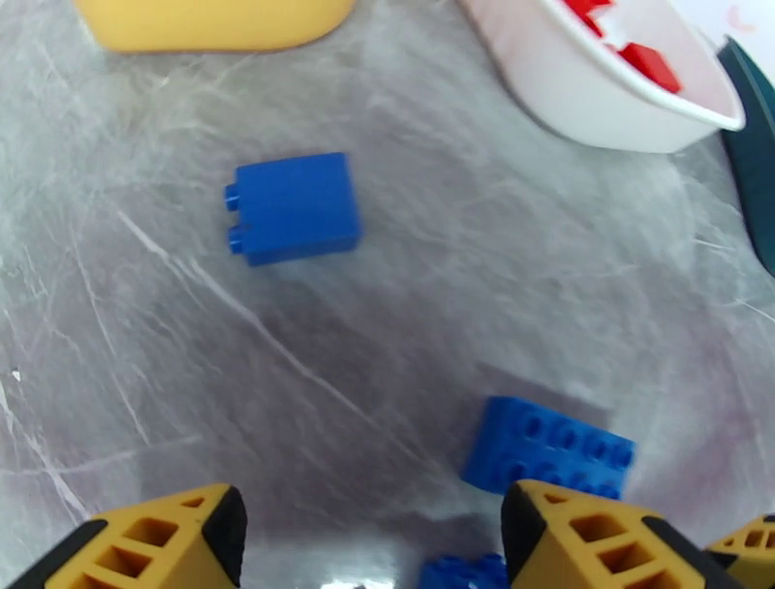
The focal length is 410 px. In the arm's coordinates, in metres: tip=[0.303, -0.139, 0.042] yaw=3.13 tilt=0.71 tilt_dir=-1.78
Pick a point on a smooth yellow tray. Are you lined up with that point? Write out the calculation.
Smooth yellow tray: at (127, 25)
Going straight down, the gripper lands at: (362, 473)
Offset right in the image ≈ -0.111 m
Offset up in the image ≈ 0.170 m
Image right, in the arm's axes = (cos(yaw), sin(yaw)) = (cos(3.13), sin(3.13)) = (-1.000, 0.012)
Image up, in the arm's axes = (-sin(yaw), cos(yaw)) = (-0.012, -1.000)
Move = offset right * image right + offset up * image up = -0.111 * (-1.000, 0.012) + 0.170 * (-0.012, -1.000) = (0.109, -0.171) m
Target = tip + move = (0.303, -0.139) + (0.109, -0.171) = (0.412, -0.310) m
Distance to move = sqrt(0.109^2 + (-0.171)^2) = 0.203 m
Lined up (within 0.02 m)? 0.203 >= 0.02, so no
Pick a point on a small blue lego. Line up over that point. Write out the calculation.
Small blue lego: at (450, 572)
Going straight down, the gripper lands at: (362, 473)
Offset right in the image ≈ 0.028 m
Offset up in the image ≈ -0.036 m
Image right, in the arm's axes = (cos(yaw), sin(yaw)) = (cos(3.13), sin(3.13)) = (-1.000, 0.012)
Image up, in the arm's axes = (-sin(yaw), cos(yaw)) = (-0.012, -1.000)
Move = offset right * image right + offset up * image up = 0.028 * (-1.000, 0.012) + (-0.036) * (-0.012, -1.000) = (-0.028, 0.036) m
Target = tip + move = (0.303, -0.139) + (-0.028, 0.036) = (0.275, -0.103) m
Distance to move = sqrt((-0.028)^2 + 0.036^2) = 0.046 m
Lined up before moving (within 0.02 m)? 0.046 >= 0.02, so no
